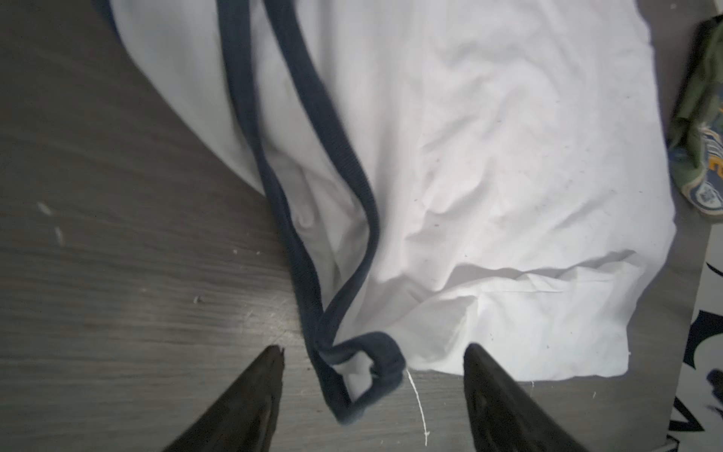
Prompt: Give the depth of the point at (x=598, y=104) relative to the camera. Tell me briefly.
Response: The point at (x=598, y=104) sits about 0.27 metres away.

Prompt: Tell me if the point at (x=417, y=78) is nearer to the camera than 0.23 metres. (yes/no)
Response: Yes.

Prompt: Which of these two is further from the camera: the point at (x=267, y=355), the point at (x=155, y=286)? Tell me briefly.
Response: The point at (x=155, y=286), by depth.

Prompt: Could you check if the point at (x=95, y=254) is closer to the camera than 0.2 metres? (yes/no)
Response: Yes.

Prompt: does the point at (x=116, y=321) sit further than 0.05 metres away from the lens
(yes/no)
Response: Yes.

